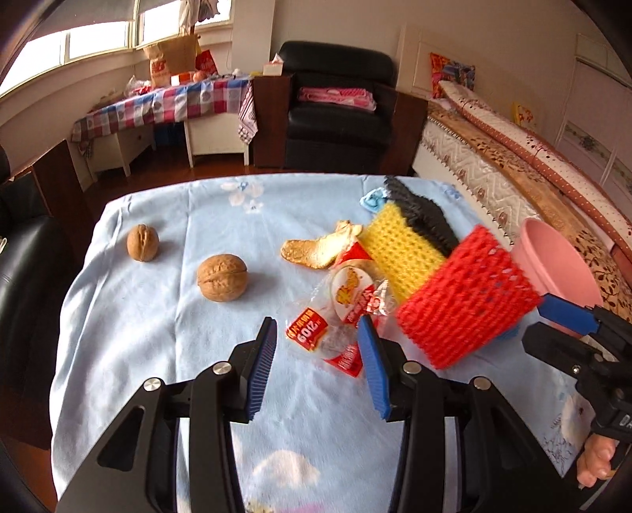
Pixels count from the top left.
camera to the bed located at (514, 158) distance pls
Report lengths in cm. 67.5 cm.
Check whether the distance from the camera to the light blue tablecloth located at (166, 324) is below 10 cm. True or false? False.
Has the checked side table located at (166, 103) got more than 40 cm of space between it and the camera? True or false? True.
How far is the peel located at (316, 249) from me, looking through this camera? Report lengths in cm. 21.5 cm.
How far is pixel (186, 229) from where the picture was taken? Report lengths in cm. 22.7 cm.
